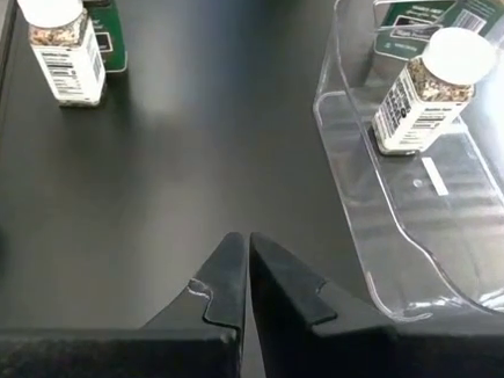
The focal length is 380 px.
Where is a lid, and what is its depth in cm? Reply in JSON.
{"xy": [458, 57], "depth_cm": 25.7}
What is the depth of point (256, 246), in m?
0.095
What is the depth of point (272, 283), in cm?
7.7
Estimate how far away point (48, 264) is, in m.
0.291
